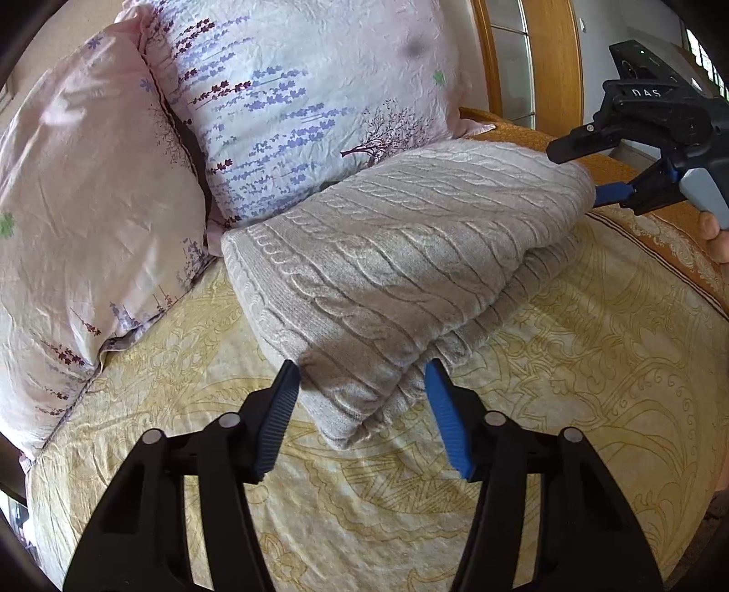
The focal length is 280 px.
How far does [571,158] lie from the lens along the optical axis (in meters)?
0.13

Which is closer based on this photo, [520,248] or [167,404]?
[520,248]

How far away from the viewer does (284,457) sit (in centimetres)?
12.8

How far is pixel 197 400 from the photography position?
165 mm

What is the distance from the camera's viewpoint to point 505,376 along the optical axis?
13.5 centimetres

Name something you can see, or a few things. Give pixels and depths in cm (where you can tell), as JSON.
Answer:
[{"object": "beige cable-knit sweater", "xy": [401, 255]}, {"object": "yellow bedspread", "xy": [570, 387], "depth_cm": 11.6}]

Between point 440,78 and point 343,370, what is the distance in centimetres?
37.5

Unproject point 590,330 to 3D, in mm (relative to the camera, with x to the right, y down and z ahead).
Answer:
(148, 23, 135)

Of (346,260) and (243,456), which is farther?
(346,260)

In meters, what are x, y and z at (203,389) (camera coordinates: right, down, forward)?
(-0.115, 0.069, 0.171)

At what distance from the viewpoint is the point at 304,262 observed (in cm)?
15.5

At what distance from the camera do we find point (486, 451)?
6.2 centimetres

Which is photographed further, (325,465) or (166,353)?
(166,353)

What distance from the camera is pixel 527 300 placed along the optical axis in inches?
6.24

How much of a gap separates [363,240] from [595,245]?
0.20 metres

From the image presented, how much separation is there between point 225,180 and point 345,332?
24.6cm

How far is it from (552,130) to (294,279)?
1615 millimetres

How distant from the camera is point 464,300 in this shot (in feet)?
0.42
